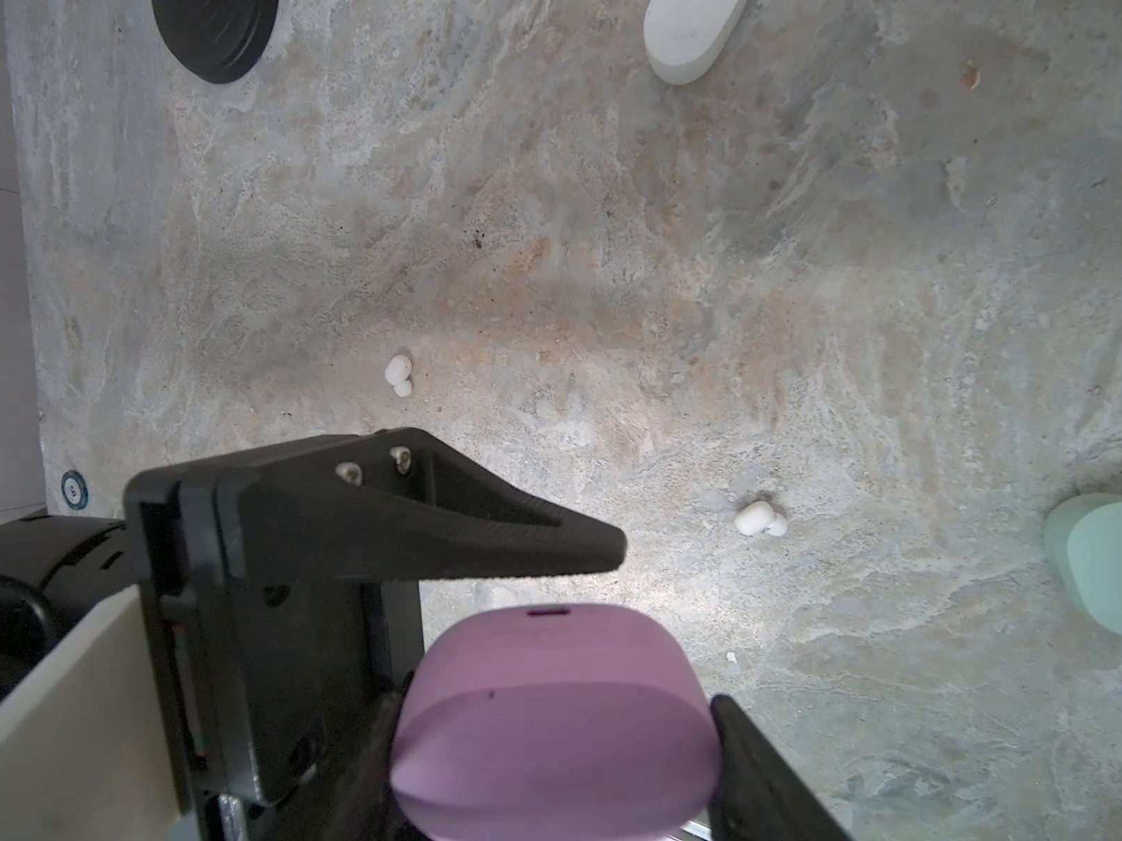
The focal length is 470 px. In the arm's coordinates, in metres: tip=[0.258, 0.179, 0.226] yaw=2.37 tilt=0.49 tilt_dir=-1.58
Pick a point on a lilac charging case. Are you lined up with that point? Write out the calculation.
Lilac charging case: at (552, 698)
Going straight down, the gripper lands at: (551, 715)
Error right in the picture ≈ 0.006 m
Error up in the picture ≈ 0.014 m
Picture right, in the arm's axes = (cos(yaw), sin(yaw)) = (cos(2.37), sin(2.37)) = (-0.717, 0.697)
Picture up, in the arm's axes = (-sin(yaw), cos(yaw)) = (-0.697, -0.717)
Move = error right * picture right + error up * picture up = 0.006 * (-0.717, 0.697) + 0.014 * (-0.697, -0.717) = (-0.014, -0.006) m
Target = tip + move = (0.258, 0.179) + (-0.014, -0.006) = (0.244, 0.173) m
Length of the move = sqrt((-0.014)^2 + (-0.006)^2) = 0.015 m
Lined up (within 0.02 m)? 0.015 < 0.02, so yes
